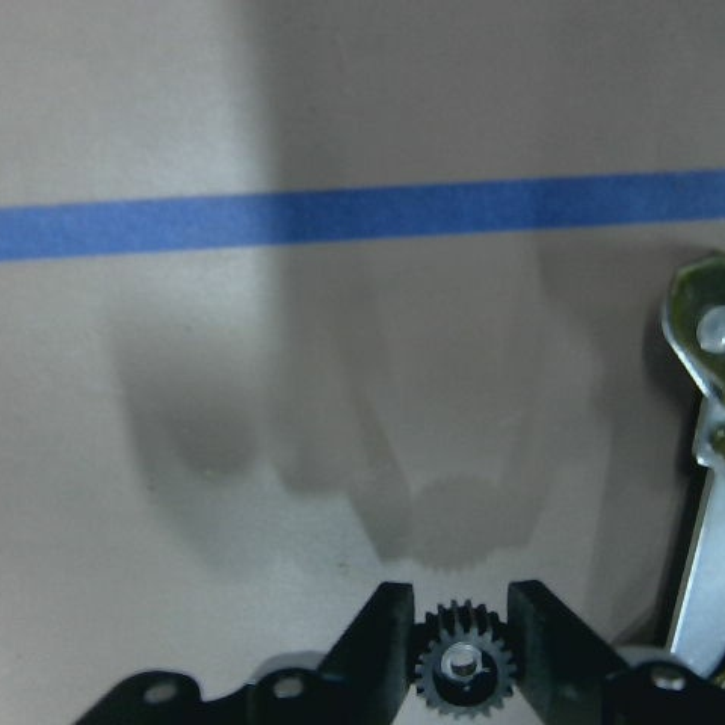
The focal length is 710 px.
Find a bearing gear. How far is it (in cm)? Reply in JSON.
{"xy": [465, 668], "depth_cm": 14.2}
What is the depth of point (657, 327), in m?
0.159
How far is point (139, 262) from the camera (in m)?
0.145
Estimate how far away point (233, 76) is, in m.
0.132
